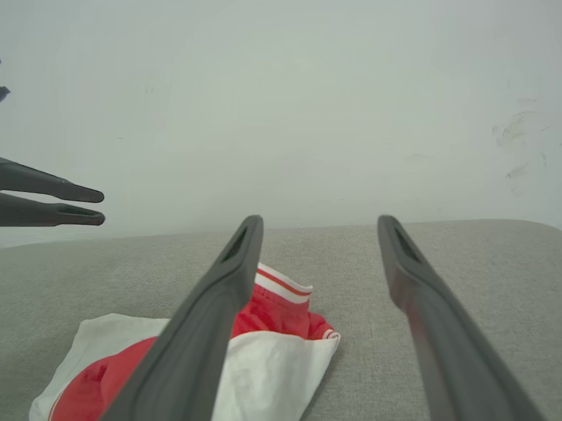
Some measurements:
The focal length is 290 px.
Find the real distance, not the image one, between the shirt at [279, 316] and the point at [329, 21]. [mm]
527 mm.
Next: depth of the pale wall at [353, 106] minus depth of the shirt at [279, 316]. [mm]
339 mm.
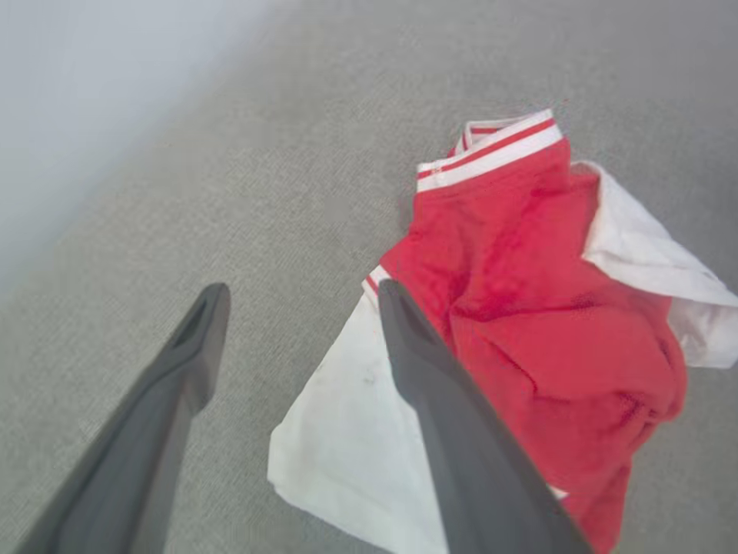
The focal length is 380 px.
Find the real distance, not the image one, between the point at [64, 348] and the shirt at [524, 307]. [mm]
302 mm.
Next: depth of the point at [691, 241] minus depth of the shirt at [524, 307]. [mm]
56 mm.
